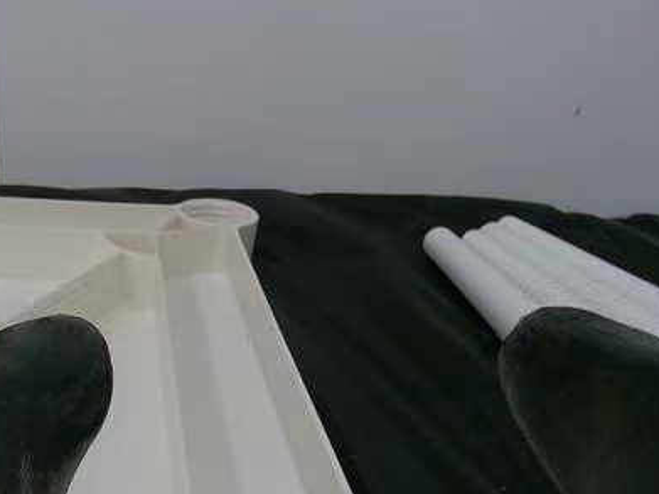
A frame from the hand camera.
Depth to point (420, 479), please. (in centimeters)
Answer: roughly 27.3 cm
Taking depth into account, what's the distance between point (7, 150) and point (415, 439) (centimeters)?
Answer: roughly 39.9 cm
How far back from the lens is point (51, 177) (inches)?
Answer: roughly 21.2 in
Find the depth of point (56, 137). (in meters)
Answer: roughly 0.530 m
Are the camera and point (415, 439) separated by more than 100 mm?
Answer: yes
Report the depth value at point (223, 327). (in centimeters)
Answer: roughly 34.7 cm
